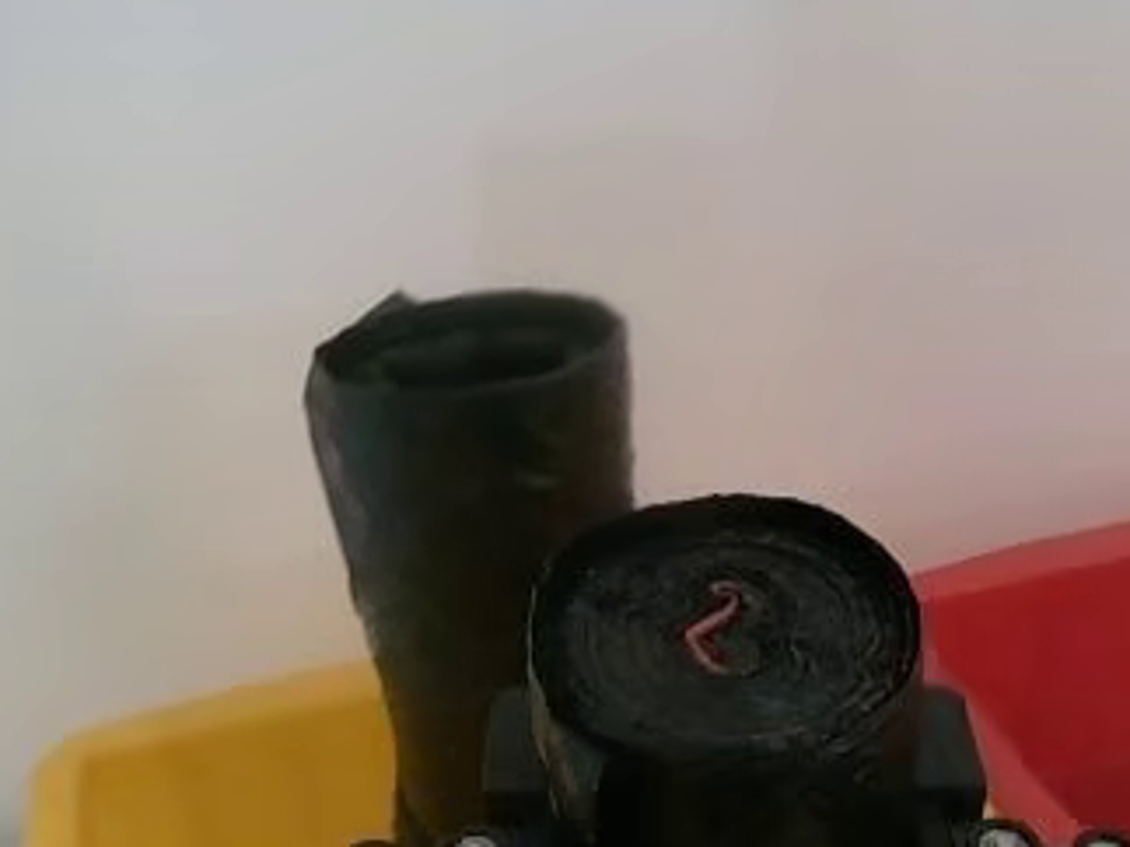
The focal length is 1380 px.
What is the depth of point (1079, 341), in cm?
37.5
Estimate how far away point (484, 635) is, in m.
0.22
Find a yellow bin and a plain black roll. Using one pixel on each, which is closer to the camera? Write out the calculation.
Yellow bin: at (190, 824), depth ~ 32.0 cm
Plain black roll: at (729, 638), depth ~ 15.3 cm
Comparison: 15.3 < 32.0
Closer: plain black roll
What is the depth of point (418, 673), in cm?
22.4
